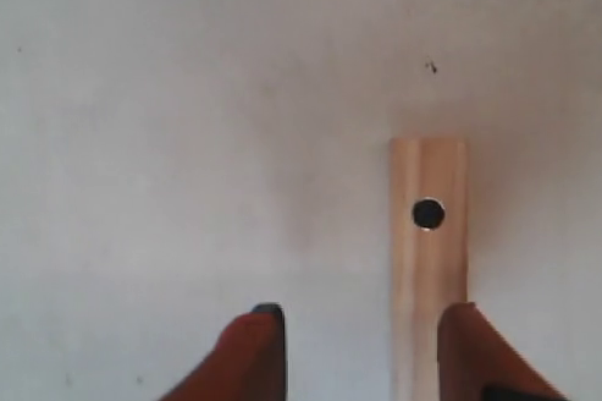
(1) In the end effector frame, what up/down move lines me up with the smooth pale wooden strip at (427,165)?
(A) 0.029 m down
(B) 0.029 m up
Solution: B
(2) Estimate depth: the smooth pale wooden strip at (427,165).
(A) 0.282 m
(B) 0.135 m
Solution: B
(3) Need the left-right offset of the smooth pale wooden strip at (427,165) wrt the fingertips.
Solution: 0.014 m right.
